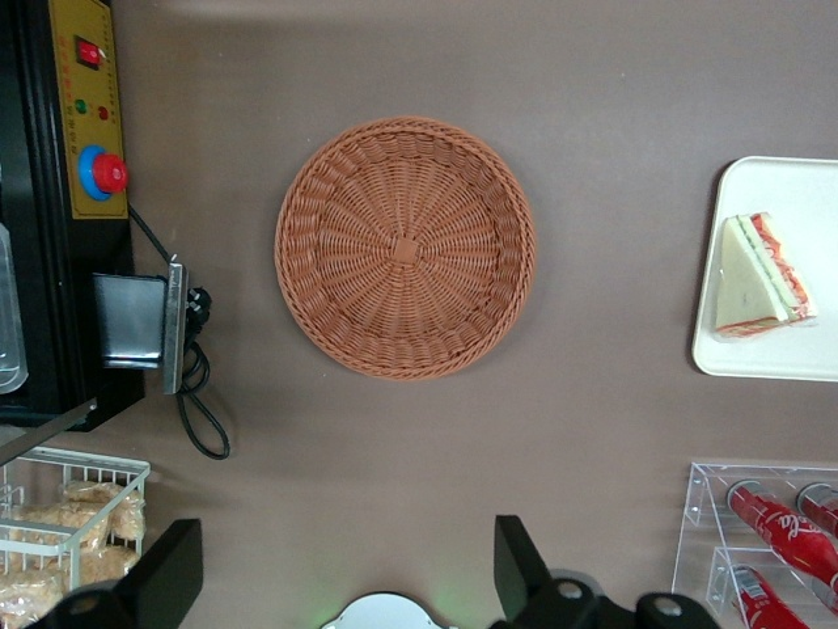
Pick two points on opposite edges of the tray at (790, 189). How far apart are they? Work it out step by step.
Real span ≈ 26.7 cm
Opposite edges: (764, 376), (775, 158)
Span in pixels = √((775 − 764)² + (376 − 158)²) = 218 px
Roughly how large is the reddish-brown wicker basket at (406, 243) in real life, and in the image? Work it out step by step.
Real span ≈ 29.2 cm
Opposite edges: (405, 117), (405, 379)
Span in pixels = 379 − 117 = 262 px
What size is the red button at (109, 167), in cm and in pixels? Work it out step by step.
Real span ≈ 4.2 cm
Opposite edges: (109, 153), (109, 193)
Span in pixels = 193 − 153 = 40 px
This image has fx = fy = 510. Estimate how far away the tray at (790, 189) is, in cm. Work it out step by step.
Distance = focal length × real span ÷ span in pixels = 510 × 26.7 ÷ 218 = 62.5 cm
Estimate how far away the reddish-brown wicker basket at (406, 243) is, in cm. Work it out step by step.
Distance = focal length × real span ÷ span in pixels = 510 × 29.2 ÷ 262 = 56.8 cm
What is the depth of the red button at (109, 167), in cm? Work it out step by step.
Distance = focal length × real span ÷ span in pixels = 510 × 4.2 ÷ 40 = 53.5 cm
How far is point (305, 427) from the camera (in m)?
0.675
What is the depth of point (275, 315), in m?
0.644
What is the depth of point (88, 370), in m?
0.547
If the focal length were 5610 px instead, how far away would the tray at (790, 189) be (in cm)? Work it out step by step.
Distance = focal length × real span ÷ span in pixels = 5610 × 26.7 ÷ 218 = 687.1 cm
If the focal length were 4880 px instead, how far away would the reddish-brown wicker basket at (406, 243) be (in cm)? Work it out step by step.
Distance = focal length × real span ÷ span in pixels = 4880 × 29.2 ÷ 262 = 543.9 cm
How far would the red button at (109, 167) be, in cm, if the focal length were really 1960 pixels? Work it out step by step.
Distance = focal length × real span ÷ span in pixels = 1960 × 4.2 ÷ 40 = 205.8 cm
